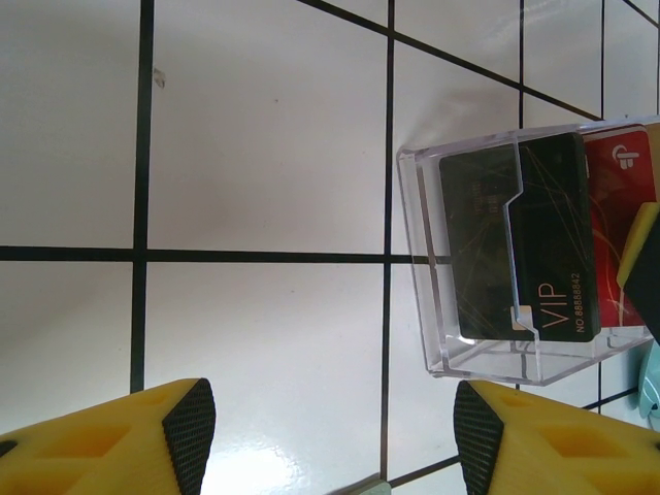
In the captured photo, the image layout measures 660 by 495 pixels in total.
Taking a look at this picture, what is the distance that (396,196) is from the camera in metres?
0.182

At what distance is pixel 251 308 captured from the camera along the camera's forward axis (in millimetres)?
144

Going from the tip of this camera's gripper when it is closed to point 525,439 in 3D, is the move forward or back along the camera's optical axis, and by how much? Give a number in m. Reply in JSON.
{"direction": "back", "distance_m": 0.030}

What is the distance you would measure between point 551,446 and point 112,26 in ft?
0.498

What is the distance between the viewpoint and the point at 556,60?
25.5 cm

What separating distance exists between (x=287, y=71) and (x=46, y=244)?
0.325 ft

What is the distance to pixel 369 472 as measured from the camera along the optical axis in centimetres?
17.3

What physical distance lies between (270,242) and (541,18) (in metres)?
0.227

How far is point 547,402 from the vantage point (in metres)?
0.077

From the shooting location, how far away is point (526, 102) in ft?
0.778

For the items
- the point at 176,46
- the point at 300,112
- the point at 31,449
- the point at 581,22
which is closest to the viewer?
the point at 31,449

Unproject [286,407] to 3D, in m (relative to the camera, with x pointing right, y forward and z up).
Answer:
(-0.016, 0.152, -0.059)

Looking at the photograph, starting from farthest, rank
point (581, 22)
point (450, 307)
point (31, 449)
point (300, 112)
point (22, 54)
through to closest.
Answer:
point (581, 22) → point (450, 307) → point (300, 112) → point (22, 54) → point (31, 449)

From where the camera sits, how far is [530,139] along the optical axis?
0.538 ft

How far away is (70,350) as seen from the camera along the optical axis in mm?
115

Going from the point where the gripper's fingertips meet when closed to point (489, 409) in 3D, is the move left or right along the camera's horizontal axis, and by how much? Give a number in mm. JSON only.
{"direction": "right", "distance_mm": 28}

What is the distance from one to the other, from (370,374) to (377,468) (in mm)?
42

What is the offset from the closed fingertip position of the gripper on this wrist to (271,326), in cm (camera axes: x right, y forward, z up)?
(-2.2, 5.5, 0.6)

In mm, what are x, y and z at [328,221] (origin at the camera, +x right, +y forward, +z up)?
(0, 162, 11)

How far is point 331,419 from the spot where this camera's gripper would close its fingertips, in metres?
0.077

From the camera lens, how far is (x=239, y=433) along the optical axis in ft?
0.465

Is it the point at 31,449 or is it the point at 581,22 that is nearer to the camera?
the point at 31,449

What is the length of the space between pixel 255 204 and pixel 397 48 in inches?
3.96

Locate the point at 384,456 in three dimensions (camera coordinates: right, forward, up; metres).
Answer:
(0.025, 0.178, -0.090)

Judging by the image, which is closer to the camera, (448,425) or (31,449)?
(31,449)

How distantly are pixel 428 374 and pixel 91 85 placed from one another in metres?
0.175
